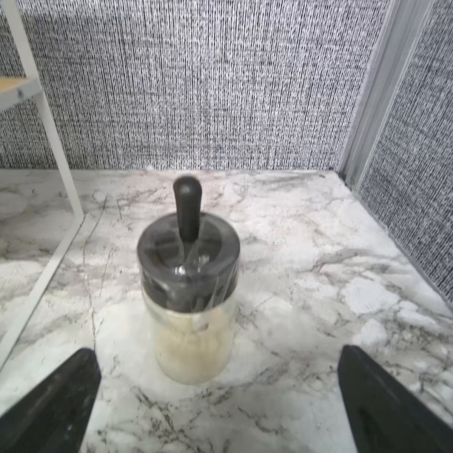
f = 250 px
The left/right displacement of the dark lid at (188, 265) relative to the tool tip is 17 mm to the left.
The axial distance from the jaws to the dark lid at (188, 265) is 49 mm.
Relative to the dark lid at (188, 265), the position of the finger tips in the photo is lower.
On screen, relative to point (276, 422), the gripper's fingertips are higher.
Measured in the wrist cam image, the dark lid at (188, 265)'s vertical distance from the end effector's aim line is 6 mm up.
